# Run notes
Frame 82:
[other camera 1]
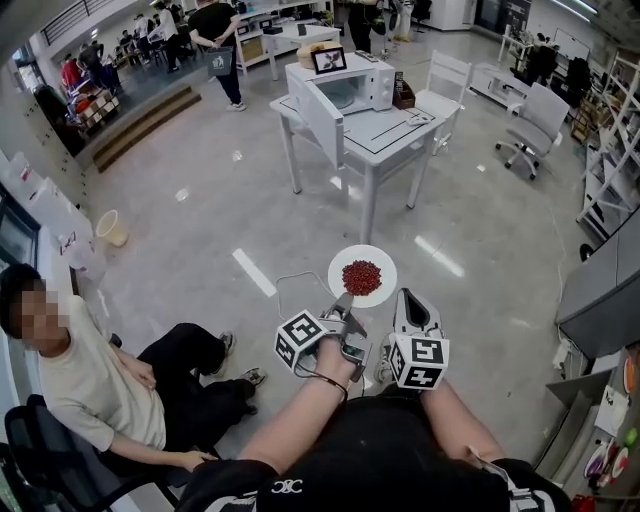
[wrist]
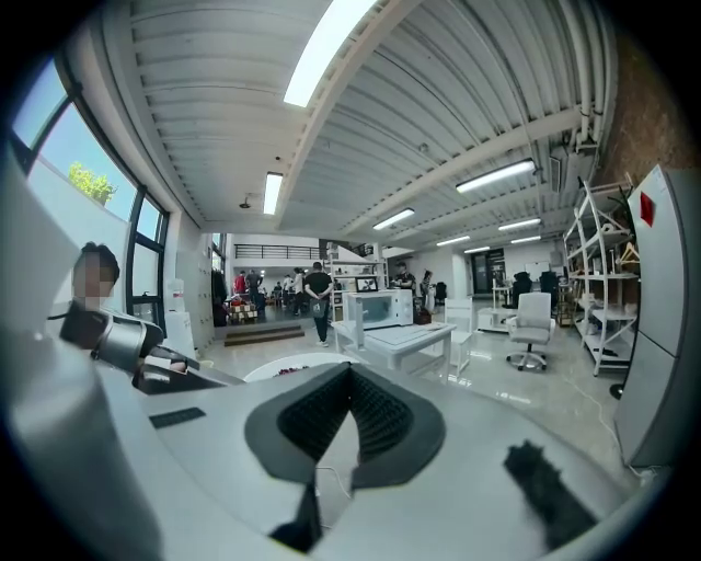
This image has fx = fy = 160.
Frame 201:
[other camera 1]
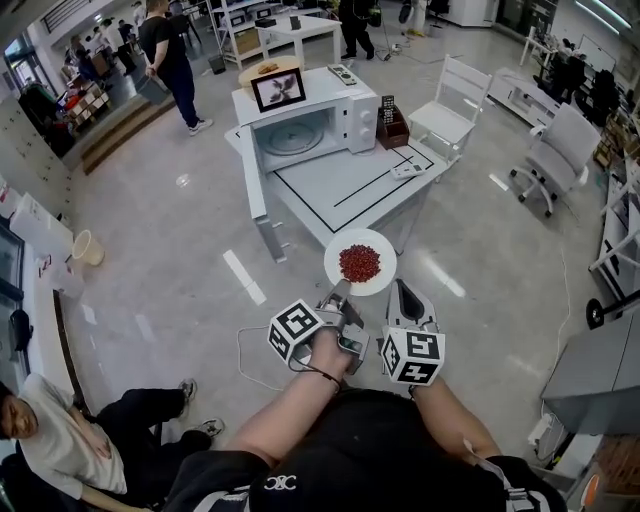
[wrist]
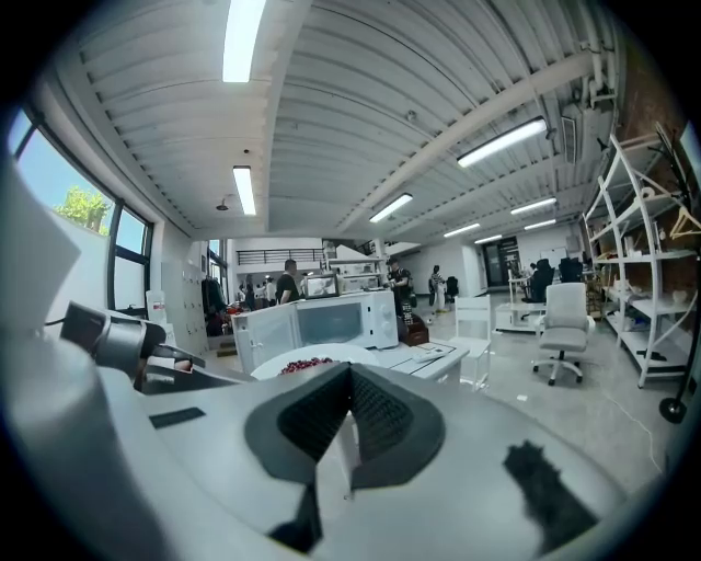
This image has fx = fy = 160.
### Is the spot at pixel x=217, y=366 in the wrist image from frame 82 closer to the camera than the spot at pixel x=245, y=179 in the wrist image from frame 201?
no

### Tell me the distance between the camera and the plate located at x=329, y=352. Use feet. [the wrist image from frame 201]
0.7 ft

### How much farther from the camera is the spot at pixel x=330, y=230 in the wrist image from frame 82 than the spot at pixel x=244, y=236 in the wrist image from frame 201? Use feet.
4.0 ft

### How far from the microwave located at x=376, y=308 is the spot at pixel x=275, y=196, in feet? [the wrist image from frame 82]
7.2 ft

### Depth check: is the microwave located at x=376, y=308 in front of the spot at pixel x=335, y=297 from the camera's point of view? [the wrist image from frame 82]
yes

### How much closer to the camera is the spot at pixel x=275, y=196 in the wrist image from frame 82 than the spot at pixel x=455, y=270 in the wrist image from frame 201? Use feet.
8.2 ft

